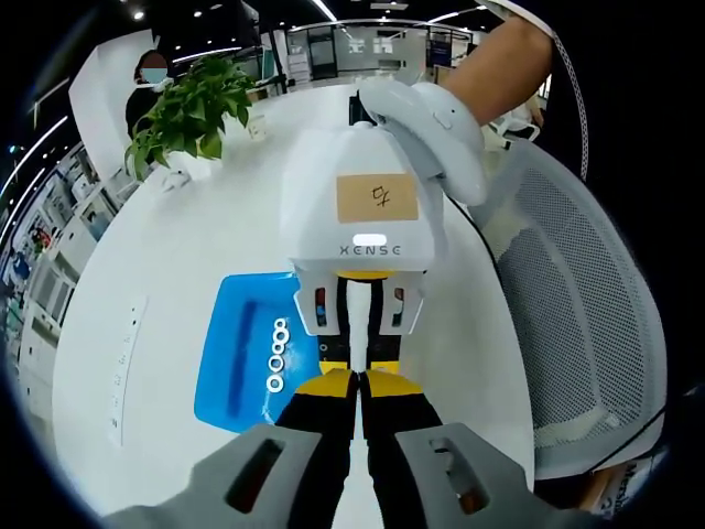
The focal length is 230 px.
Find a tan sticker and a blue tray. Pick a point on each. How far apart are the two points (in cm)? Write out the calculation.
Tan sticker: at (368, 197), depth ≈ 6.9 cm
Blue tray: at (236, 401), depth ≈ 19.8 cm
Gap across the image ≈ 21.8 cm
Depth gap = 19.8 - 6.9 = 12.9 cm
Straight-line distance = sqrt(gap across the image^2 + depth gap^2) = sqrt(21.8^2 + 12.9^2) = 25.3 cm
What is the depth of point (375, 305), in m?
0.156
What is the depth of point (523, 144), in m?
0.246
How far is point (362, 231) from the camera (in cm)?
7.0
